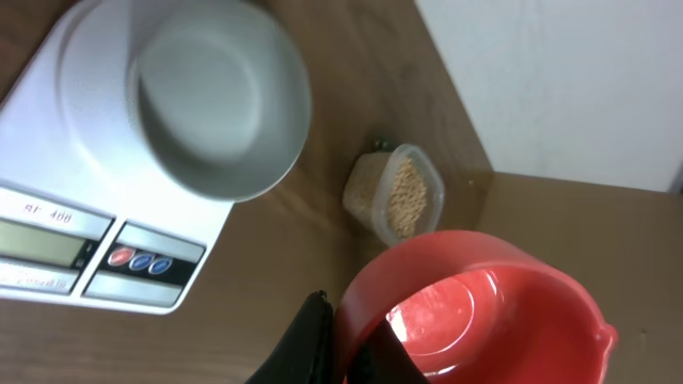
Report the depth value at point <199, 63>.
8.9 in.
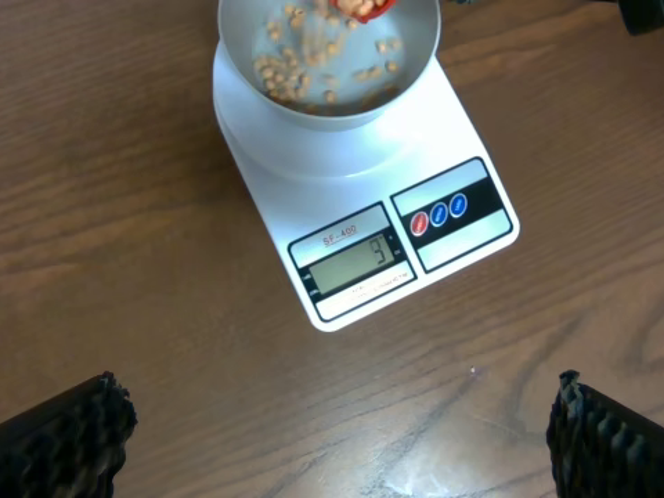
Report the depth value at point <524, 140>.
12.6 in.
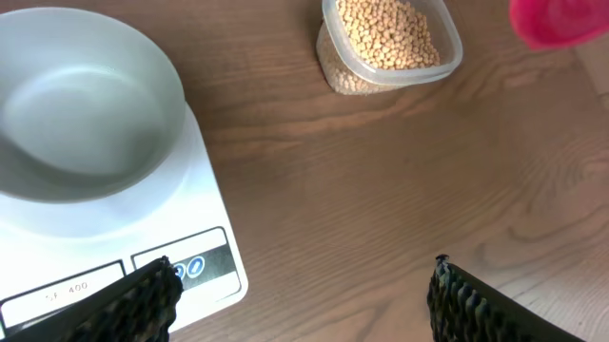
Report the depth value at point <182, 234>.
9.2 in.
